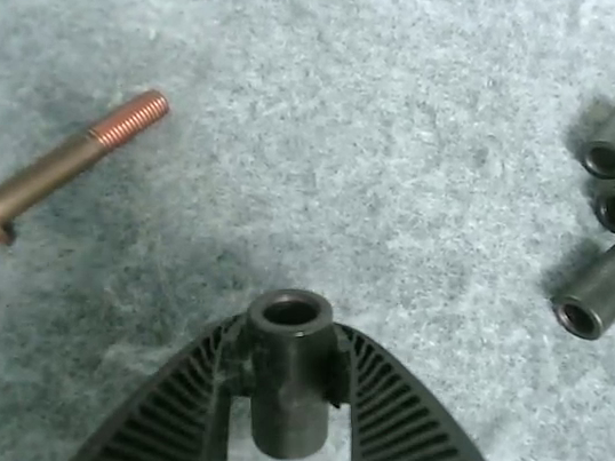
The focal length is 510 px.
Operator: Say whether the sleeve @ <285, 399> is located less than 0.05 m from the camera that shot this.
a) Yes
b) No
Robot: b
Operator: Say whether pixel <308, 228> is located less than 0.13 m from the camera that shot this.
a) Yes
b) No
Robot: b
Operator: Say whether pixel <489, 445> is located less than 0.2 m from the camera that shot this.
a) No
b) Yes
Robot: b
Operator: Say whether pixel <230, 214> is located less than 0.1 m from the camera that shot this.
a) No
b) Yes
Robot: a
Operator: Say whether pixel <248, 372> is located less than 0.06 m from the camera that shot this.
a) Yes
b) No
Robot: b
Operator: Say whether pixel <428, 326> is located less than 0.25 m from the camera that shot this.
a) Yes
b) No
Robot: a
